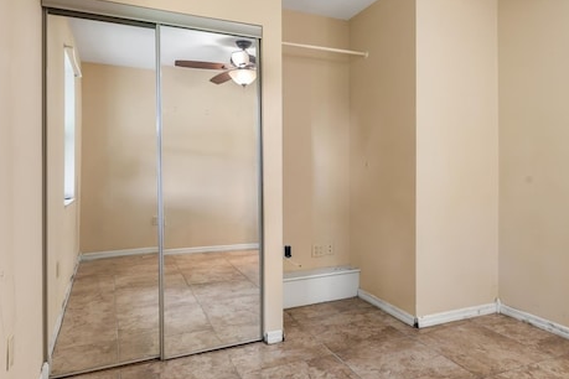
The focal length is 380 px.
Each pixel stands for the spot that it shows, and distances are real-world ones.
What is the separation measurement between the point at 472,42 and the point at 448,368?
2420 millimetres

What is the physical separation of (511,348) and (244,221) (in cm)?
200

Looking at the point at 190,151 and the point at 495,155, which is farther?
the point at 495,155

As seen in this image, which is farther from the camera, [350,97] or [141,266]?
[350,97]

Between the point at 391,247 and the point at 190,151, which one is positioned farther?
the point at 391,247

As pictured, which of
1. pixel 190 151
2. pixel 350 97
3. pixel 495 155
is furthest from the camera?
pixel 350 97

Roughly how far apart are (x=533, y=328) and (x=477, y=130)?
1559 mm

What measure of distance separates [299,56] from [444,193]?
5.90 feet

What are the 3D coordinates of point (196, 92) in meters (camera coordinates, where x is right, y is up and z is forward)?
(-0.59, 0.66, 2.54)

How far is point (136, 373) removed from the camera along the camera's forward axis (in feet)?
7.70

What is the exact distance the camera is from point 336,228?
370 centimetres

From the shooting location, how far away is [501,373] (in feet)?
7.24

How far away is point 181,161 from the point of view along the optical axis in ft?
8.31

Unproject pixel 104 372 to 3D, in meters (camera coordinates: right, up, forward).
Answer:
(-1.04, -1.06, 2.37)

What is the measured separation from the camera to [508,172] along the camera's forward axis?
2.95 meters

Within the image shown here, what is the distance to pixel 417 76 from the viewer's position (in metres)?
2.73

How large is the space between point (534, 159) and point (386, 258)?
140 cm

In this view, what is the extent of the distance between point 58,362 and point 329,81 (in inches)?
116

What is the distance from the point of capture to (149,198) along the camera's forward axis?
3085 mm

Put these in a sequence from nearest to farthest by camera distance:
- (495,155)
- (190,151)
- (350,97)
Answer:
1. (190,151)
2. (495,155)
3. (350,97)

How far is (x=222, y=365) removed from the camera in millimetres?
2394

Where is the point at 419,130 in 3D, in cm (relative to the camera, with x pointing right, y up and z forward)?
(103, 45, 276)

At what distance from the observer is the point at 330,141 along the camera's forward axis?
11.9ft
